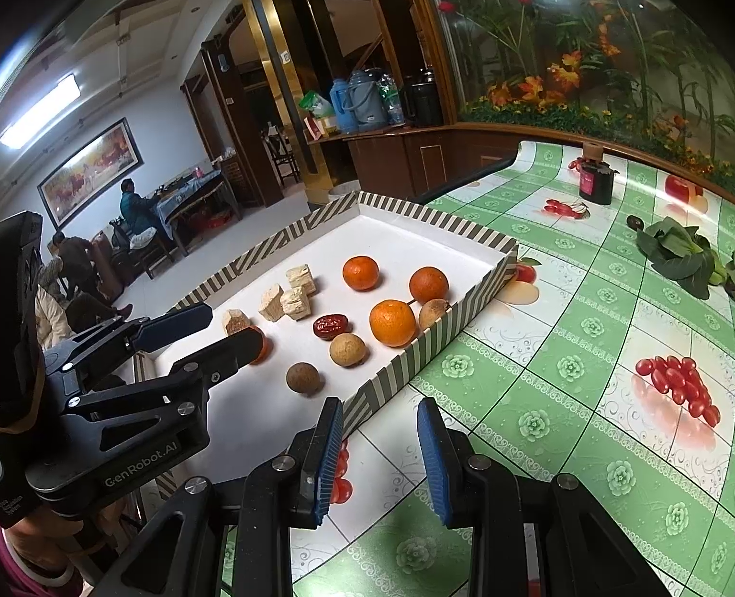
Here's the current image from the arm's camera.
Of the two, the spot at (506, 103) and the spot at (603, 191), which is closest to the camera?
=> The spot at (603, 191) is closer to the camera.
How much deeper does the spot at (162, 217) sit in the image than the spot at (588, 466)? A rough figure will do.
=> Approximately 269 centimeters.
quick check: the spot at (359, 481) or the spot at (412, 172) closer to cam?
=> The closer one is the spot at (359, 481).
Camera-to-spot at (439, 320) range? A rough figure will do.
=> The spot at (439, 320) sits about 18 centimeters away.
distance from the spot at (412, 172) to the spot at (588, 466)? A rough figure will do.
=> Somewhere around 147 centimeters.
Could you tell me how far apart the spot at (162, 217) and the spot at (506, 103) really are? A rough figure will do.
=> Straight line: 352 centimeters.
Say how far the spot at (359, 481) is from the spot at (439, 320). A rough figure will do.
=> I'd say 11 centimeters.
